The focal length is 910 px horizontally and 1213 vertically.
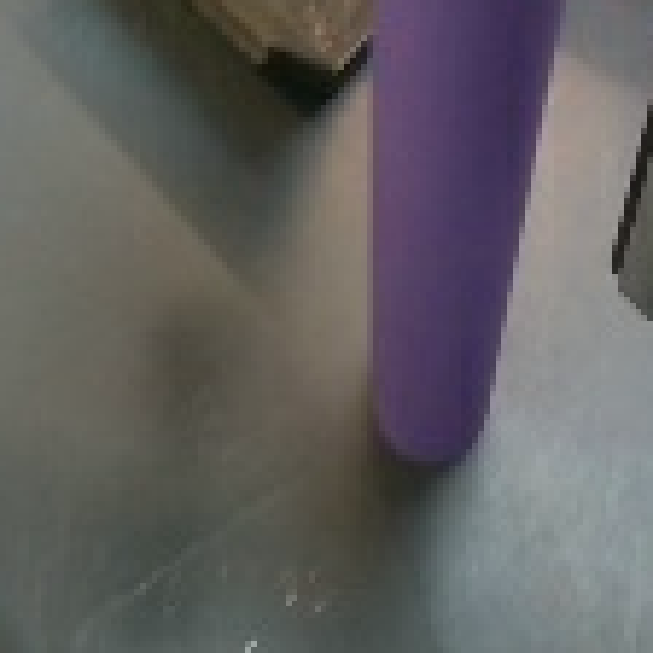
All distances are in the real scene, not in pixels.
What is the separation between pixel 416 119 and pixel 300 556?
10.7cm

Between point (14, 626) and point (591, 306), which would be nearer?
point (14, 626)

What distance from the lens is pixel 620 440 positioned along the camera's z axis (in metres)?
0.236

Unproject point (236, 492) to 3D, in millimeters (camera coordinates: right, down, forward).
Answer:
(-22, 31, 236)

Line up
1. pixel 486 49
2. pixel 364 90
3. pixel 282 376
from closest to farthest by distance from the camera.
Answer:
pixel 486 49
pixel 282 376
pixel 364 90

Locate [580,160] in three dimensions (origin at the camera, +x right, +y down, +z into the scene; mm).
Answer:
(77, -38, 269)

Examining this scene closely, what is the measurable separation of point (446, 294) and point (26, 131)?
0.158 meters

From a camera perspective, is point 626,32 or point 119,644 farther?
point 626,32

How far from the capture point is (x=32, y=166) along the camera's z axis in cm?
27.6

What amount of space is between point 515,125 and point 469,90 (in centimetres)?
1.3

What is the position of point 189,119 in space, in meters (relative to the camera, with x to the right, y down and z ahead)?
(-0.042, -0.048, 0.280)

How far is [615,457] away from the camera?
23.4 cm

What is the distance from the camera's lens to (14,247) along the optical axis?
266mm

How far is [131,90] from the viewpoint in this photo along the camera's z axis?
0.937 feet

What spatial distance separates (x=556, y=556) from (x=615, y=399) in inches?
1.46

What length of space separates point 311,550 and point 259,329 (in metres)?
0.049

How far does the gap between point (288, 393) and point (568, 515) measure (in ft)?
0.249

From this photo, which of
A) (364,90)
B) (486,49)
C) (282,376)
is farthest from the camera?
(364,90)

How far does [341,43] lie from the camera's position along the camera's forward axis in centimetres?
28.1

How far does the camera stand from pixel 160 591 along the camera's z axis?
228mm

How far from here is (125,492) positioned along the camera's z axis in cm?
23.7

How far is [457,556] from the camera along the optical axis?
227 millimetres
